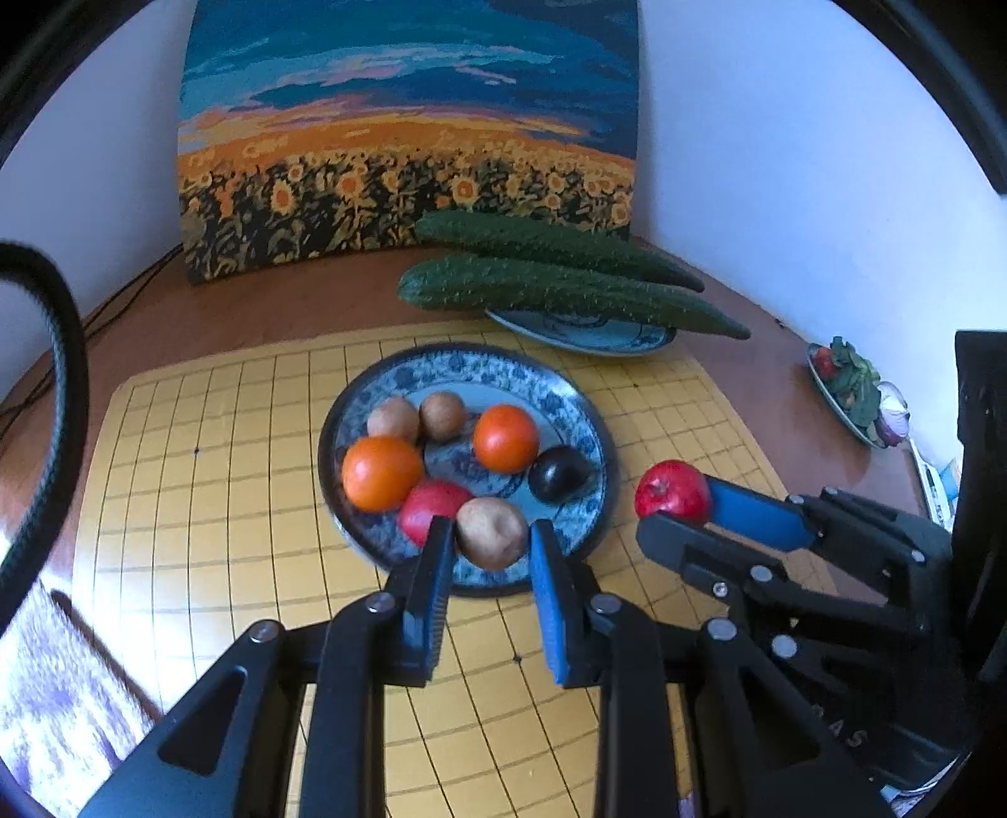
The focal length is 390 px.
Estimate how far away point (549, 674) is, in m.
0.138
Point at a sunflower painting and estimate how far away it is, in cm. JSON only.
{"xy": [333, 120], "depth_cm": 24.1}
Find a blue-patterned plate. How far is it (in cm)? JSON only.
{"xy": [488, 376], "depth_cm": 23.1}
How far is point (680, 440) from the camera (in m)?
0.235
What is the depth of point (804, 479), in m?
0.237
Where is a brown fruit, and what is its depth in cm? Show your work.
Position in the image: (491, 526)
Endpoints: (492, 497), (492, 570)
Span in pixels = 570 − 497 = 73 px
Physical span ≈ 2.3 cm
Depth = focal length × physical span / span in pixels = 390 × 2.3 / 73 = 12.3 cm
